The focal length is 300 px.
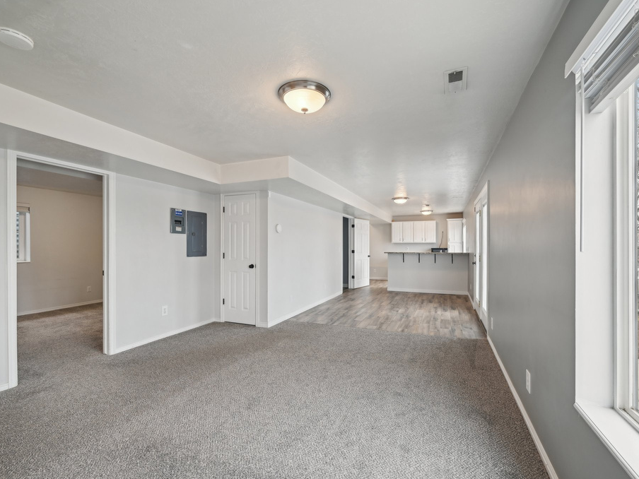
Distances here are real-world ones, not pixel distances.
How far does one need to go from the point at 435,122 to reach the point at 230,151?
7.40ft

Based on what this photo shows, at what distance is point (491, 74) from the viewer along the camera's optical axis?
1919 millimetres

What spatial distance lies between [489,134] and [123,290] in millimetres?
4390

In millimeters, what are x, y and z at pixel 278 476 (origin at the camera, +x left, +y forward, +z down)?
(215, 1616, 1272)

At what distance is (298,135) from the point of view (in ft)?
9.93

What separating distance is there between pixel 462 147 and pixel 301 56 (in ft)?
7.56

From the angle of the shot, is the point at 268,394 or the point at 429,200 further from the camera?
the point at 429,200

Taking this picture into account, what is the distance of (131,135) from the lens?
9.81ft

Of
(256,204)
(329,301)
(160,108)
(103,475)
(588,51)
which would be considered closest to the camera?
(588,51)

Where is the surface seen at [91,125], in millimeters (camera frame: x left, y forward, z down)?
(1974, 2663, -992)

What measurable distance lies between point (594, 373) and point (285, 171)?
3.24 meters

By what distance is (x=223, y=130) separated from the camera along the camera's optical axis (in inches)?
114

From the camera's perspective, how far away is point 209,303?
4902mm

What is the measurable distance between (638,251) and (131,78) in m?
2.84

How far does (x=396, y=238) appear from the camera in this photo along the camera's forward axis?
9526mm

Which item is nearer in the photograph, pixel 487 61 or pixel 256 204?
pixel 487 61

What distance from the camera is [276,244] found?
4841 millimetres

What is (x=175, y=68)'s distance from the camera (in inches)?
75.4

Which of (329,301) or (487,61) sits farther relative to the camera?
(329,301)

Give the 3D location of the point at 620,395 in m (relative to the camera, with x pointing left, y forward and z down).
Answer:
(-1.22, 1.17, 0.63)

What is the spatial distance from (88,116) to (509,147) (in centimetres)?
364

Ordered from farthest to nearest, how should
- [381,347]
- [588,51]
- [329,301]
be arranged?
1. [329,301]
2. [381,347]
3. [588,51]

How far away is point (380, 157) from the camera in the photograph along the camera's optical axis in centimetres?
370
